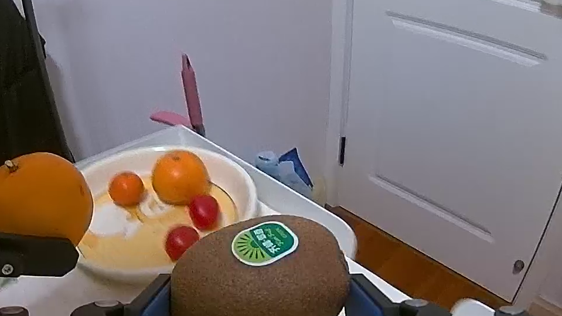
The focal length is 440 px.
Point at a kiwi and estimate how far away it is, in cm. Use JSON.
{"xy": [227, 301], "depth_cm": 11.9}
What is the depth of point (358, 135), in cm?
147.8
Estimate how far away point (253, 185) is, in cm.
42.8
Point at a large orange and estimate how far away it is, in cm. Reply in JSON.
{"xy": [38, 195], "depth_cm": 17.5}
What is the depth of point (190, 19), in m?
1.009
